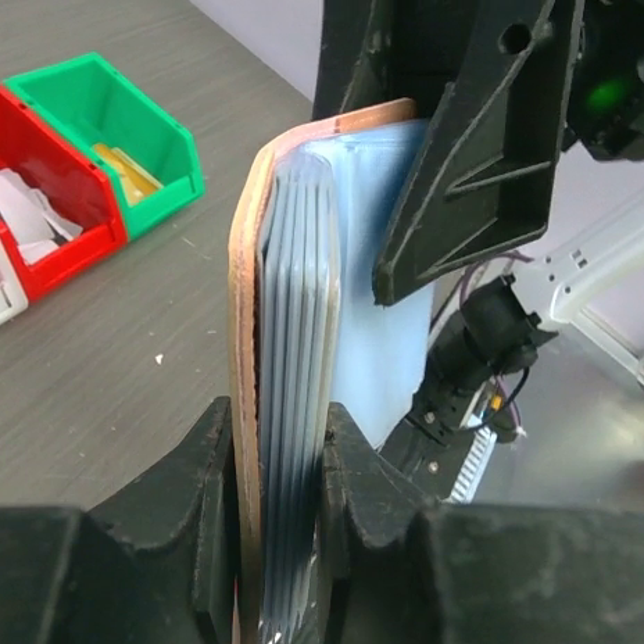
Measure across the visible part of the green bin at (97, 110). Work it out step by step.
Physical span ≈ 18.4 cm
Opposite edges: (61, 63), (178, 209)
Apparent span = √((178 - 61)² + (209 - 63)²) = 187 px
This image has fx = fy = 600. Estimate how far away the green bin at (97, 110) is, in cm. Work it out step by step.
Distance = focal length · physical span / apparent span = 600 · 18.4 / 187 = 59.0 cm
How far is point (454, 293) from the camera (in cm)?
76.4
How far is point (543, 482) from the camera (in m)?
0.674
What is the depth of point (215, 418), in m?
0.123
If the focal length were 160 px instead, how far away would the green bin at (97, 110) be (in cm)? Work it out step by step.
Distance = focal length · physical span / apparent span = 160 · 18.4 / 187 = 15.7 cm
